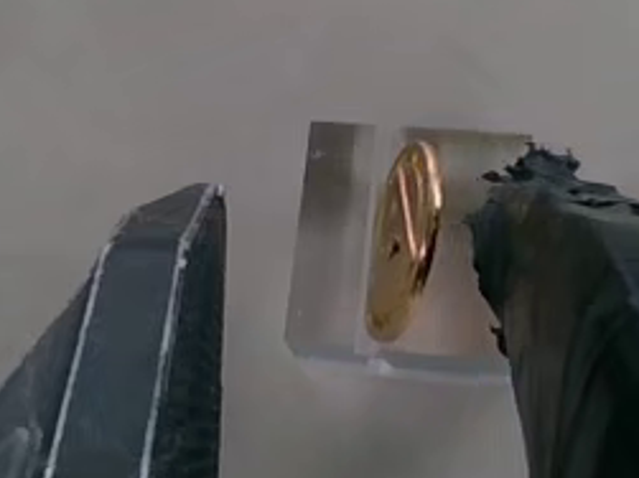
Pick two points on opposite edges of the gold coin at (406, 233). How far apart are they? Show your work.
True size ≈ 2.3 cm
Endpoints: (384, 342), (425, 140)
Size in the image = √((425 − 384)² + (342 − 140)²) = 206 px
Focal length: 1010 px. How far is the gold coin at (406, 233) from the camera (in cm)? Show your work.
Distance from the camera = focal length × true size ÷ size in the image = 1010 × 2.3 ÷ 206 = 11.3 cm
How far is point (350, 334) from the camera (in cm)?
12.9
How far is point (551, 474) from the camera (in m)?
0.079
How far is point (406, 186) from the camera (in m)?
0.112
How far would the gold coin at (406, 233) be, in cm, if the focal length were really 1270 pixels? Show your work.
Distance from the camera = focal length × true size ÷ size in the image = 1270 × 2.3 ÷ 206 = 14.2 cm
